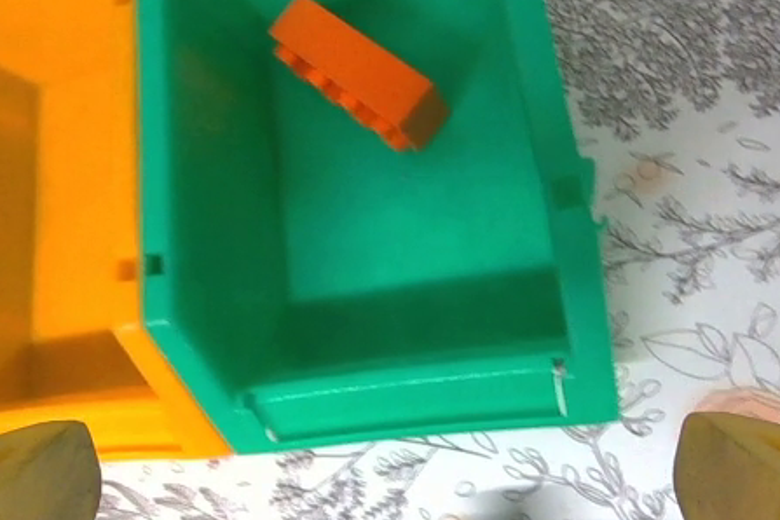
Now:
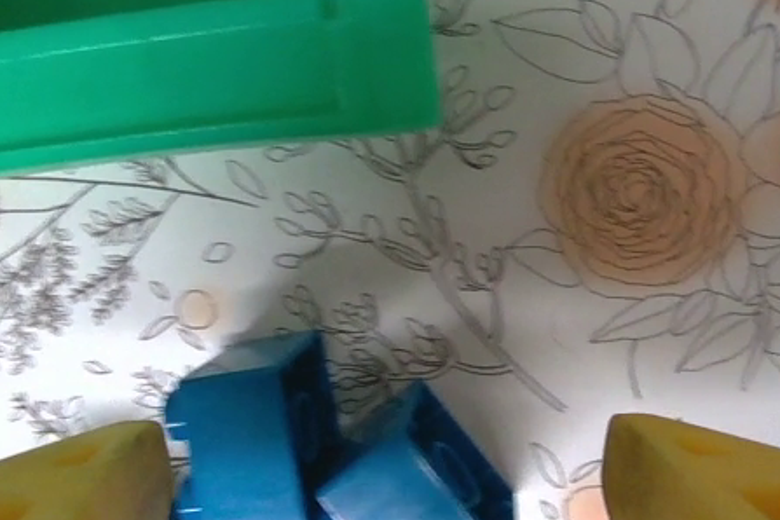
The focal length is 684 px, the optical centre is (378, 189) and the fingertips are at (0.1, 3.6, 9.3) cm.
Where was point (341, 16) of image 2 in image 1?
[567, 371]
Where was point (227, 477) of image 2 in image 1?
out of view
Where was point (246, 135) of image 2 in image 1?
[501, 426]
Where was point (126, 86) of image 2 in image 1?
[436, 401]
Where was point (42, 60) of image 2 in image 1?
[391, 387]
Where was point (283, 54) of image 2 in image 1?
[530, 385]
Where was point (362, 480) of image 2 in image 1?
out of view
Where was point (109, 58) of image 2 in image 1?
[430, 387]
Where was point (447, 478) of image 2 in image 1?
out of view
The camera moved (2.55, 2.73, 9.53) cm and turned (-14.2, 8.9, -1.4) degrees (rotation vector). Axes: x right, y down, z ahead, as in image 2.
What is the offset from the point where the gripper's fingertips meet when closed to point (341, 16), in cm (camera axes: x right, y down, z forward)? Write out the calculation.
In image 1: (567, 371)
Lens distortion: small
Without the rotation = (567, 371) rotated by (14.2, -8.9, 1.4) degrees = (449, 197)
Parallax in y = 197 - 16 = 181 px
Pixels from centre = 197 - 189 = 8 px
Depth = (focal length × move down - pixels from centre × move ahead) / parallax = (684 × 2.73 - 8 × 9.53) / 181 = (1867.32 - 76.24) / 181 = 1791.08 / 181 = 9.9 cm
Right of the camera = (x - centre x) × depth / focal length = (341 - 378) × 9.9 / 684 = -0.5 cm
Down from the camera = (y - centre y) × depth / focal length = (16 - 189) × 9.9 / 684 = -2.5 cm
From the fingertips = (right, down, depth) - fingertips = (-0.5, -2.5, 9.9) - (0.1, 3.6, 9.3) = (-0.6, -6.1, 0.6) cm
Is that point where the fingertips would close? no
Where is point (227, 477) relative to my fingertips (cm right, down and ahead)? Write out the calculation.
In image 1: out of view, so can't triangulate
Estimated depth ≈ 11.7 cm
Right of the camera = (x - centre x) × depth / focal length = (227 - 378) × 11.7 / 684 = -2.6 cm
Down from the camera = (y - centre y) × depth / focal length = (477 - 189) × 11.7 / 684 = 4.9 cm
From the fingertips = (right, down, depth) - fingertips = (-2.6, 4.9, 11.7) - (0.1, 3.6, 9.3) = (-2.7, 1.3, 2.4) cm
Is that point where the fingertips would close? no
